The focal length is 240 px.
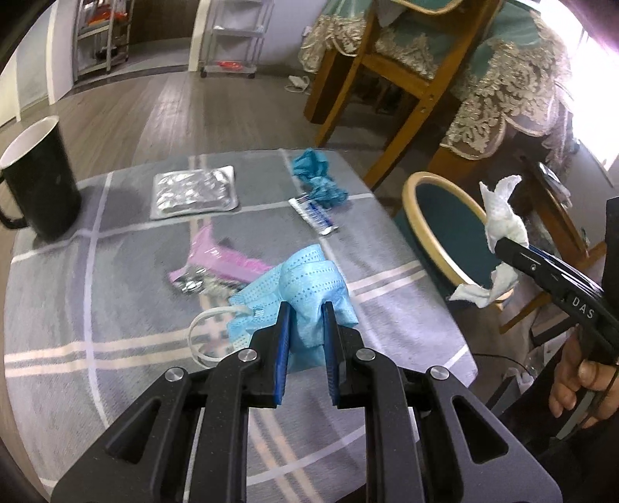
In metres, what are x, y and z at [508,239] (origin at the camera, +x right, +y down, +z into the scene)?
(0.160, -0.011, 0.139)

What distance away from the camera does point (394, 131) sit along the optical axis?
92.4cm

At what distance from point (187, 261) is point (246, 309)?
9.8 cm

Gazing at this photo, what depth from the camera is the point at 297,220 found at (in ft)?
0.86

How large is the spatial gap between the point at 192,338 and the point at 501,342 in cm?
88.6

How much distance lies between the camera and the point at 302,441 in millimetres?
140

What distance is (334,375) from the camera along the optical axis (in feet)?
0.23

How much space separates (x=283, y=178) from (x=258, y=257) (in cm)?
12.4

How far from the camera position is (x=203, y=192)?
0.779ft

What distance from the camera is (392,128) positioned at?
4.120 feet

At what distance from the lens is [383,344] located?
20.7 centimetres

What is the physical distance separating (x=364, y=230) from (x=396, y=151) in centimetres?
38.1

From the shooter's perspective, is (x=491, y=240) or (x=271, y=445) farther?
(x=491, y=240)

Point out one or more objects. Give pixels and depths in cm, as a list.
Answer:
- silver blister pack [194, 192]: 23.4 cm
- bin [437, 217]: 44.8 cm
- crumpled teal wrapper [317, 178]: 25.3 cm
- small white tube [313, 215]: 26.3 cm
- grey checked table [116, 310]: 15.0 cm
- pink wrapper [221, 259]: 17.9 cm

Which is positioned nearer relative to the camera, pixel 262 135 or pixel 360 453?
pixel 360 453

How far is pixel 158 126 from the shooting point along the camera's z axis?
662mm

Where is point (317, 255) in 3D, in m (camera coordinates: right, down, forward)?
(0.006, 0.001, 0.131)

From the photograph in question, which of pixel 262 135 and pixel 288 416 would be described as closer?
pixel 288 416
